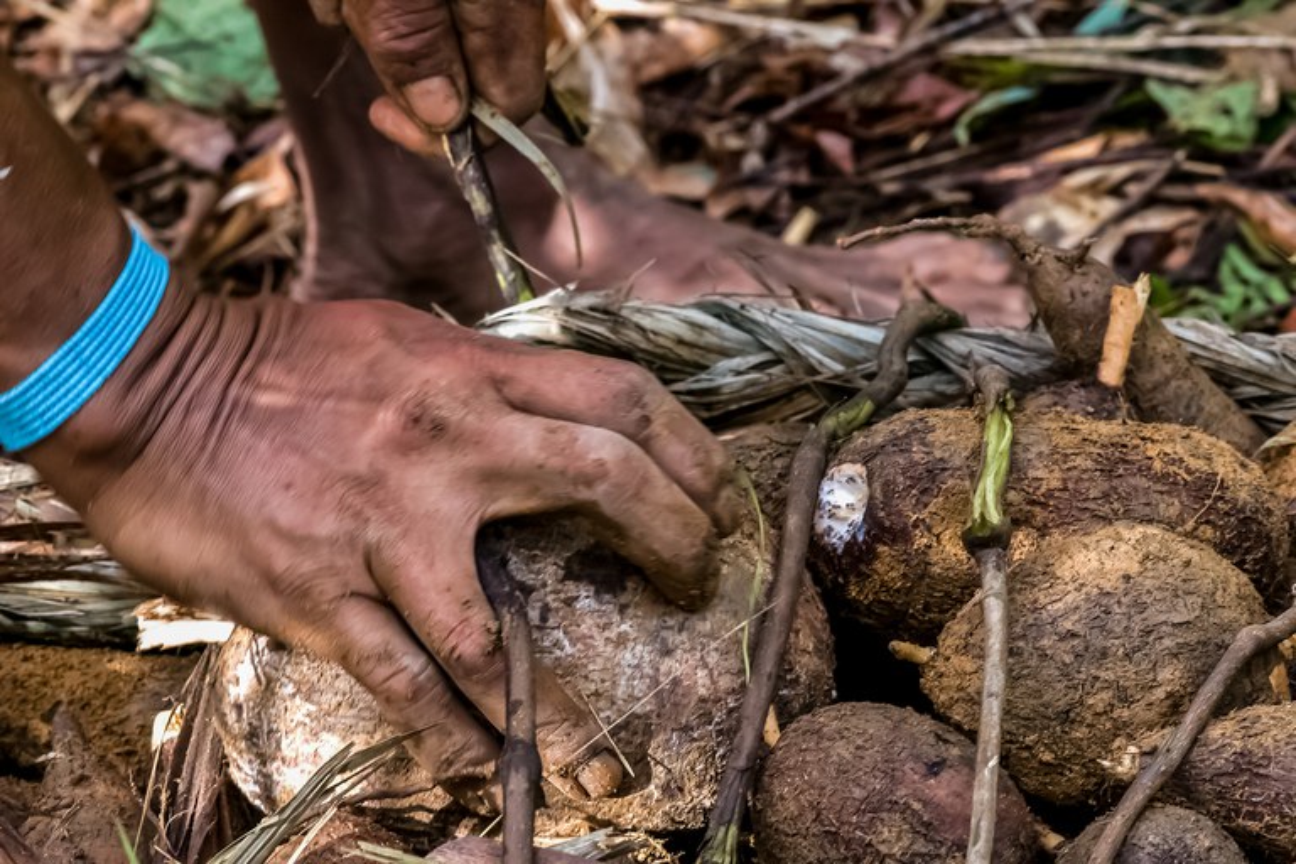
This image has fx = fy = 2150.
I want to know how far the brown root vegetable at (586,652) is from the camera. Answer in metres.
0.585
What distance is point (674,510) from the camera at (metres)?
0.572
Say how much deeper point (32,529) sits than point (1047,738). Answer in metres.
0.149
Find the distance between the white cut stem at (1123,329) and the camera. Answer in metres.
0.643
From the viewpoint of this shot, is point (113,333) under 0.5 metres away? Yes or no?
no
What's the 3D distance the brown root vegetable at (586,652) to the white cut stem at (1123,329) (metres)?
0.192
